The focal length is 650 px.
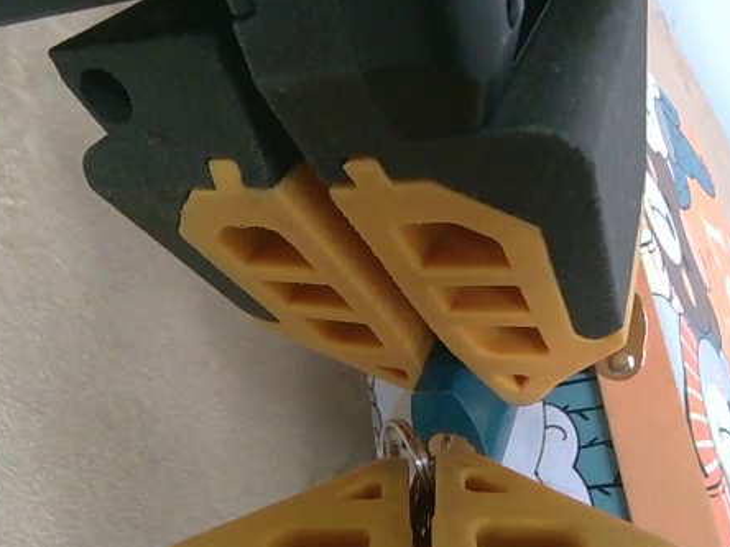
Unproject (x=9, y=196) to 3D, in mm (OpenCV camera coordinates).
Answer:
(-80, -18, 152)

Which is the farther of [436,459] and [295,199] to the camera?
[436,459]

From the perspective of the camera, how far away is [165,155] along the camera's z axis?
0.220 ft

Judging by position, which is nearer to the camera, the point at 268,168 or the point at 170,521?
the point at 268,168

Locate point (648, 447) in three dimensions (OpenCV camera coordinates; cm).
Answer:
(5.2, 3.2, 11.5)

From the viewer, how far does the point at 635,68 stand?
6.8 centimetres

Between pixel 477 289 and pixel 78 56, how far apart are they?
49 millimetres

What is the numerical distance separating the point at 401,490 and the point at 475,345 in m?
0.021

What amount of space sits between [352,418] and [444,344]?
9.4 cm

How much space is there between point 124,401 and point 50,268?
3.4 cm

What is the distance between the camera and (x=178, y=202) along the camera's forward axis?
0.073 meters

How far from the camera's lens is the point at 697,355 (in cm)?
13.3

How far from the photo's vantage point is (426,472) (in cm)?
8.5

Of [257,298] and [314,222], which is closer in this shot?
[314,222]

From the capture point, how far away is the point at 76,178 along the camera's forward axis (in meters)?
0.163

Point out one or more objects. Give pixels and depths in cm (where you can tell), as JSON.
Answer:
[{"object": "tiny blue padlock", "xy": [469, 406], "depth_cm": 9.7}, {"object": "key", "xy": [421, 518]}]

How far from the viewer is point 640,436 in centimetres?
11.6

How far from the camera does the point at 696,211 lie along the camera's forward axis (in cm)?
19.0
